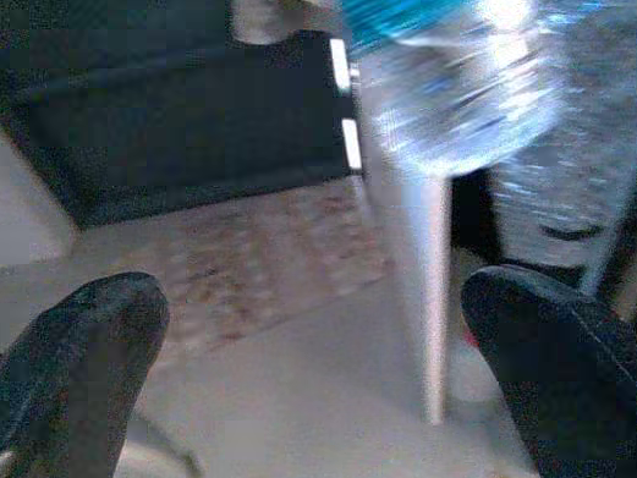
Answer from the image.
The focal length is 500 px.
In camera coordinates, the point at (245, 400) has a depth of 90.1 cm.
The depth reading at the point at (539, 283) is 8.6 cm.
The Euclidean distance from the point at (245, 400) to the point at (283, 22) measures 69.9 cm.
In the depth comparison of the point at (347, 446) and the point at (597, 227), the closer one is the point at (597, 227).
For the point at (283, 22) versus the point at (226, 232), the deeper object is the point at (226, 232).
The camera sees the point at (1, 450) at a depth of 5.4 cm.
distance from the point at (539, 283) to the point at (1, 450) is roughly 8.3 cm
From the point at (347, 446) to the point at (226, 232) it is 59.1 cm.
